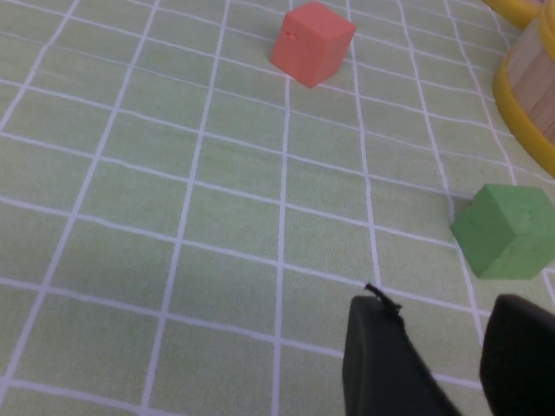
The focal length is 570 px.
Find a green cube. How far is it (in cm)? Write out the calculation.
Location: (512, 232)
Endpoints: (466, 261), (551, 201)
Size in the image = √((551 - 466)² + (261 - 201)²) = 104 px
Physical size ≈ 5.0 cm
Depth = focal length · physical size / size in the image = 570 · 5.0 / 104 = 27.4 cm
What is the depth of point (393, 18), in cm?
47.9
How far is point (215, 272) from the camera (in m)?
0.247
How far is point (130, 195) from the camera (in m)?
0.266
